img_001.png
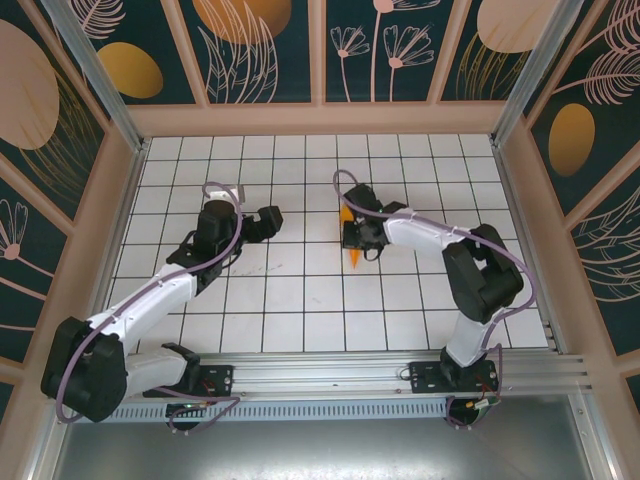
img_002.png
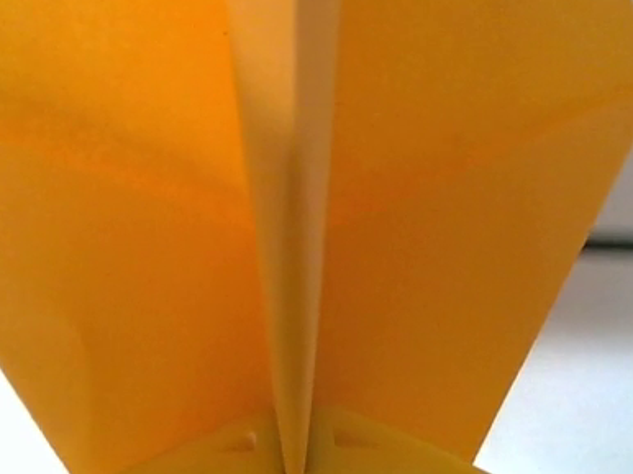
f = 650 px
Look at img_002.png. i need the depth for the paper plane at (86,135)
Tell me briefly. Measured from the camera, the paper plane at (86,135) is 7.4 centimetres away.
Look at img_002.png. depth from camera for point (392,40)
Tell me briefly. Looking through the camera, point (392,40) is about 8.0 centimetres away.
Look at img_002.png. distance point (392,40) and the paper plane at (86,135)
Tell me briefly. As the crow flies, point (392,40) to the paper plane at (86,135) is 3.9 centimetres.
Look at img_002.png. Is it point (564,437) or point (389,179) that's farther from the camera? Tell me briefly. Ranking point (564,437) and point (389,179) by depth, the farther comes out as point (564,437).
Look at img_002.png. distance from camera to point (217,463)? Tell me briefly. From the lens, point (217,463) is about 7.4 centimetres away.
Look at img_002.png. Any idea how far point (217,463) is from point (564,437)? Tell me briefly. The estimated distance from point (564,437) to point (217,463) is 7.8 centimetres.
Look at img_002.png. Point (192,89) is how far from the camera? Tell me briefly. The estimated depth of point (192,89) from the camera is 7.5 centimetres.
